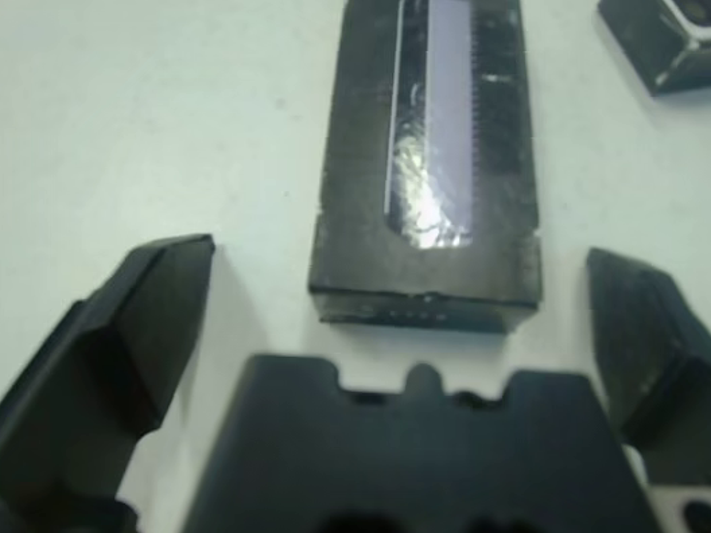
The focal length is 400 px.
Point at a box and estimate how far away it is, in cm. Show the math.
Location: (426, 233)
Opposite edges: (328, 141), (531, 153)
Size in the image = √((531 - 328)² + (153 - 141)²) = 203 px
Actual size ≈ 5.3 cm
Distance = focal length × actual size / size in the image = 400 × 5.3 / 203 = 10.4 cm
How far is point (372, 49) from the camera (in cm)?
11.4
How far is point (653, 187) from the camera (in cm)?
13.0
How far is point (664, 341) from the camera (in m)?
0.074
